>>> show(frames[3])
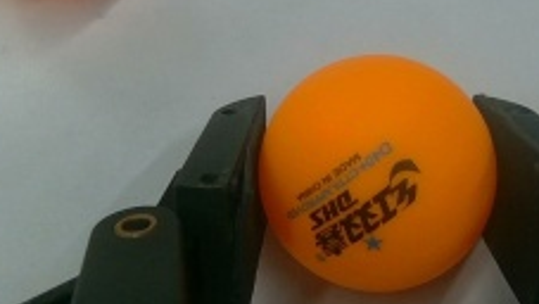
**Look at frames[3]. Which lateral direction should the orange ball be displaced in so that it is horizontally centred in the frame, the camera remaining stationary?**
left

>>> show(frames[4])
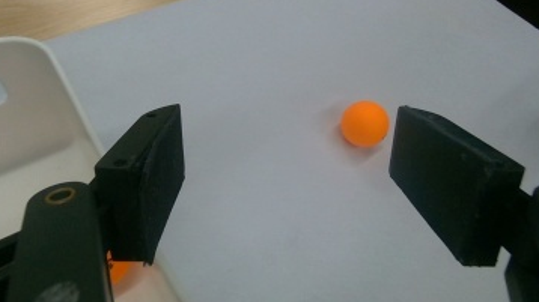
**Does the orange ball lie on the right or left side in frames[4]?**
right

